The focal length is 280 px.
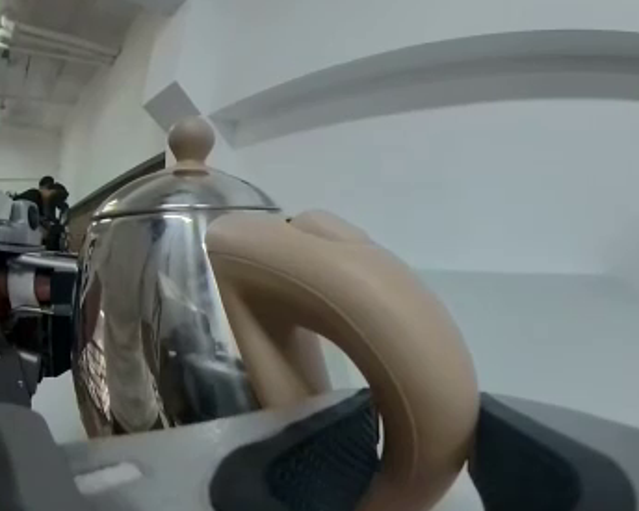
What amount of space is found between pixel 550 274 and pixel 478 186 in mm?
364

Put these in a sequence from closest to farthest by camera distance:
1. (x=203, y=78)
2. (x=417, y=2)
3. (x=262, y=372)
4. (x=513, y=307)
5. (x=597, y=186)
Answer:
1. (x=262, y=372)
2. (x=513, y=307)
3. (x=597, y=186)
4. (x=417, y=2)
5. (x=203, y=78)

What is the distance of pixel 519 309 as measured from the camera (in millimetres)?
443

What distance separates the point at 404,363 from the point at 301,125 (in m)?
1.236

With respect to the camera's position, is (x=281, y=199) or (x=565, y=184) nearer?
(x=565, y=184)

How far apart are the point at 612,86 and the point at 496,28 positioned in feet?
1.326

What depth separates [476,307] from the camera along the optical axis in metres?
0.498

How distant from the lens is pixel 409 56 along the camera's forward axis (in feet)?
2.486

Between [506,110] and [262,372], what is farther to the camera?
[506,110]

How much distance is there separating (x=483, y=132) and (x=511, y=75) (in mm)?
216

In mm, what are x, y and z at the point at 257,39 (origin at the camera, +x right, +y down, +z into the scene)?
(-322, -908, 1095)

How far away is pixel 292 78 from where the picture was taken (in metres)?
0.988

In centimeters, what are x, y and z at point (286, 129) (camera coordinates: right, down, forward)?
(-16.1, -54.7, 122.2)

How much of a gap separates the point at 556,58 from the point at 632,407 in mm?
971

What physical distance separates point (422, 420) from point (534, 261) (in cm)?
86.9

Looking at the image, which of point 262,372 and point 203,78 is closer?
point 262,372

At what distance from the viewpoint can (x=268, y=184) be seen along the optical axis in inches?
52.19

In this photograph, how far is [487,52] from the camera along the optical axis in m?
0.647

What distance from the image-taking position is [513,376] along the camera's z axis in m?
0.254

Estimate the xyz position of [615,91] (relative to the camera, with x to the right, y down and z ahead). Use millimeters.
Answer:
(822, -518, 456)

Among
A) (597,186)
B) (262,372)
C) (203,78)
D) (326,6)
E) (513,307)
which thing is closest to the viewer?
(262,372)

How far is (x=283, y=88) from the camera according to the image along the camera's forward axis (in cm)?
105.6

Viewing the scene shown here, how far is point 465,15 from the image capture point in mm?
594
